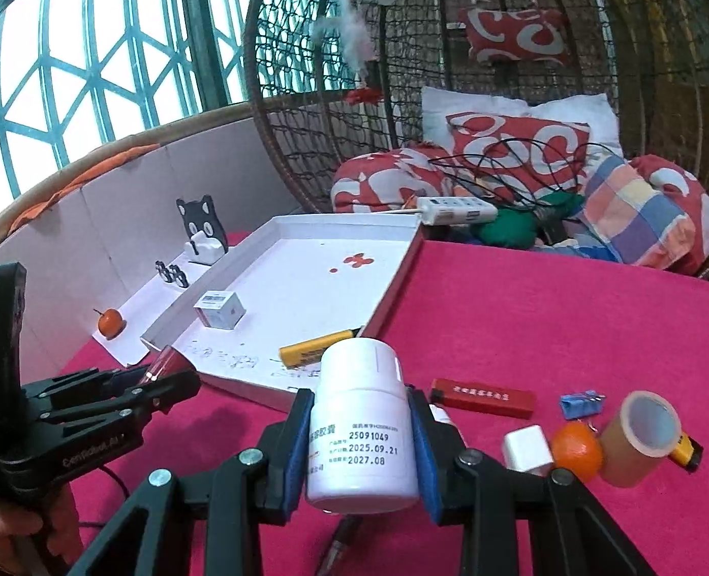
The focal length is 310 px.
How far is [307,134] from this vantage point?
591 mm

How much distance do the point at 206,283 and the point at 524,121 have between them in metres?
0.793

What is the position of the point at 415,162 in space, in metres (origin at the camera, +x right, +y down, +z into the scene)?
(0.119, -0.249, 0.577)

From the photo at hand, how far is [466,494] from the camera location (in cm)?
6.0

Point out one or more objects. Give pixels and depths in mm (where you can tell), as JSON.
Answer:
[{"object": "white pill bottle", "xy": [360, 429], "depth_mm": 81}, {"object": "pen", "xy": [335, 555], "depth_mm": 129}, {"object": "blue clip", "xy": [580, 404], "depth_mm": 168}, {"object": "red flat box", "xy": [483, 397], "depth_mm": 200}, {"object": "tape roll", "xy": [638, 437]}, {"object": "white cube", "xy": [527, 450], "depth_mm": 146}]

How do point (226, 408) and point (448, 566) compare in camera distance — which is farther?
point (226, 408)

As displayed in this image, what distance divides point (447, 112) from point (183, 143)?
65.0 cm

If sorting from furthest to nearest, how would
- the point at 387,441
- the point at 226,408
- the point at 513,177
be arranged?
the point at 513,177
the point at 226,408
the point at 387,441

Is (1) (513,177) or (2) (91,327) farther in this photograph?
(1) (513,177)

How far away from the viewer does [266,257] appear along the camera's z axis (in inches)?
18.71

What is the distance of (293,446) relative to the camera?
7.7 centimetres

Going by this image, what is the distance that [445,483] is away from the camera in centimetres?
6.4

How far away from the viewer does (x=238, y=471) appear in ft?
0.208

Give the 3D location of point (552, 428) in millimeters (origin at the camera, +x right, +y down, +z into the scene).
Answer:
(142, 98, 174)

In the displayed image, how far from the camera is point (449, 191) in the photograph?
580 mm

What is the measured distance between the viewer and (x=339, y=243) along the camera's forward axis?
0.465m

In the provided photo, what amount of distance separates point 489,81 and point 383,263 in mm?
787

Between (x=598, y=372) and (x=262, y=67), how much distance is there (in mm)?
697
